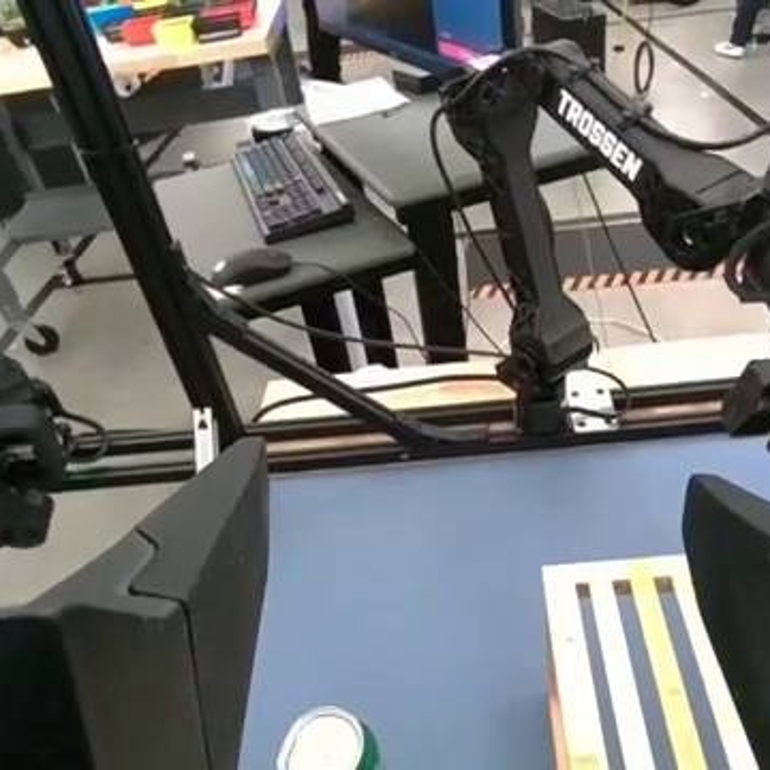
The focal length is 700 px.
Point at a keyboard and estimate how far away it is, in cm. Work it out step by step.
Location: (298, 202)
Opposite edges: (249, 202), (327, 172)
Size in pixels = sqrt((327 - 249)**2 + (202 - 172)**2) = 84 px
Actual size ~ 15.1 cm
Distance = focal length * actual size / size in pixels = 700 * 15.1 / 84 = 125.8 cm
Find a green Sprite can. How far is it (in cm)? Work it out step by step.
Location: (332, 741)
Opposite edges: (287, 737), (373, 737)
Size in pixels = 373 - 287 = 86 px
Actual size ~ 5.4 cm
Distance = focal length * actual size / size in pixels = 700 * 5.4 / 86 = 44.0 cm
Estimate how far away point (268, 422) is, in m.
0.836
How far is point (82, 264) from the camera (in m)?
3.162
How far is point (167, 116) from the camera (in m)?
2.768
